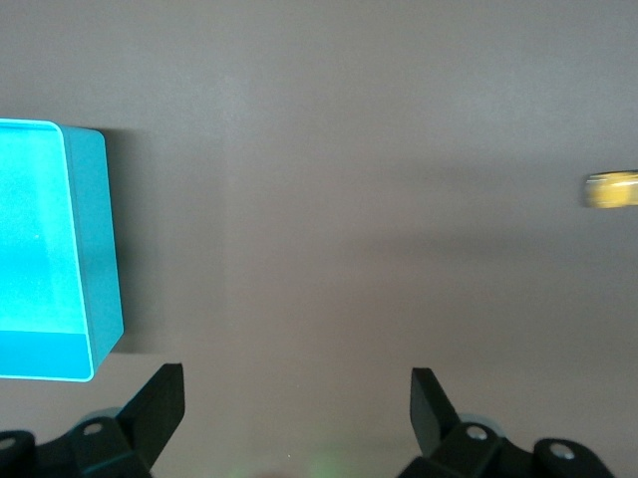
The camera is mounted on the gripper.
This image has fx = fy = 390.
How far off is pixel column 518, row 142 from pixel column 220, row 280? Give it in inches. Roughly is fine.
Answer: approximately 18 inches
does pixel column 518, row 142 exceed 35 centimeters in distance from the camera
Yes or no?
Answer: yes
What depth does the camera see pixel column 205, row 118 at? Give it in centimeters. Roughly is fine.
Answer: approximately 50 centimeters
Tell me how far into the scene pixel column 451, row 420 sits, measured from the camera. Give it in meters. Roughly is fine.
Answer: approximately 0.12 meters
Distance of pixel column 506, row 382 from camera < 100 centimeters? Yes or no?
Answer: yes
